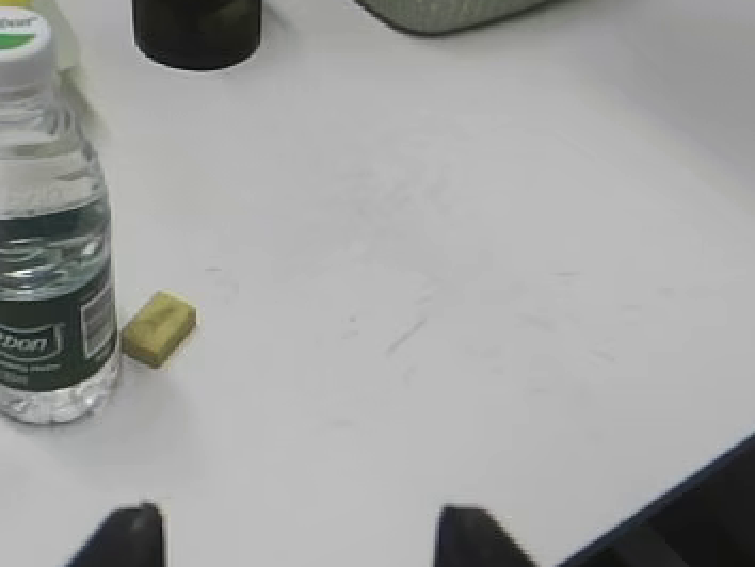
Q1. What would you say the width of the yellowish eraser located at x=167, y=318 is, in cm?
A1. 2.3 cm.

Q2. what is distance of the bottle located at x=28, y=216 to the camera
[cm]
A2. 35.5 cm.

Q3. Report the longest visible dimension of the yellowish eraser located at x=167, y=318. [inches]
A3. 1.3 in.

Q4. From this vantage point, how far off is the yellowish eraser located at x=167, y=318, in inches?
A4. 18.0 in.

